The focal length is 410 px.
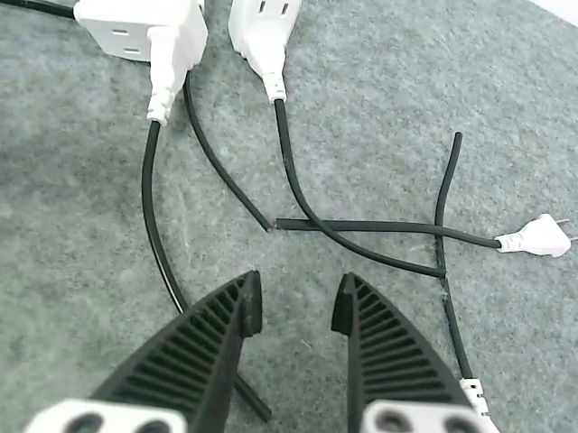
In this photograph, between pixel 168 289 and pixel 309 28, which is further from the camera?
pixel 309 28

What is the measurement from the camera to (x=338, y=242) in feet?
0.607

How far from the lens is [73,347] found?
0.467ft

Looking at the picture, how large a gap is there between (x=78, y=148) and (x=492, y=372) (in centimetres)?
20.7

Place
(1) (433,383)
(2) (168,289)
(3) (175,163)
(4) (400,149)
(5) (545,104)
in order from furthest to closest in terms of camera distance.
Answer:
(5) (545,104) → (4) (400,149) → (3) (175,163) → (2) (168,289) → (1) (433,383)

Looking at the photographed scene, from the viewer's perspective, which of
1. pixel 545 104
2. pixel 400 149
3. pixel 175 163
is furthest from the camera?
pixel 545 104

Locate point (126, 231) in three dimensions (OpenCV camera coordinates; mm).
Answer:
(-68, 6, 164)

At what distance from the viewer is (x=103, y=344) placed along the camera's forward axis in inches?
5.72

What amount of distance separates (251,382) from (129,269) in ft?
0.210

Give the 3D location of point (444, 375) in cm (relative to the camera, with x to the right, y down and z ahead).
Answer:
(3.2, 3.4, 8.7)

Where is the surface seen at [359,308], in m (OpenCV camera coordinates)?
(0.018, 0.026, 0.116)

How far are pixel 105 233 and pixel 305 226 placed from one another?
3.29 inches

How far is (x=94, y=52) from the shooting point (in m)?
0.193

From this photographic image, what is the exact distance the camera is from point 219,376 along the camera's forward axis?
3.58 inches

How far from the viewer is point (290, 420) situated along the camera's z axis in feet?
0.502

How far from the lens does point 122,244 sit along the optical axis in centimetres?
16.1

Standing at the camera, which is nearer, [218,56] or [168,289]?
[168,289]

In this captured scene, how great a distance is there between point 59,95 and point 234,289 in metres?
0.127

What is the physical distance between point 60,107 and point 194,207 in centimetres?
7.2

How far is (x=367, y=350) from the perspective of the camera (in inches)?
3.82

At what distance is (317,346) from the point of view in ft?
0.549

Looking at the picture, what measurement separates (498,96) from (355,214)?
0.151 metres

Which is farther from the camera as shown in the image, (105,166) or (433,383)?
(105,166)
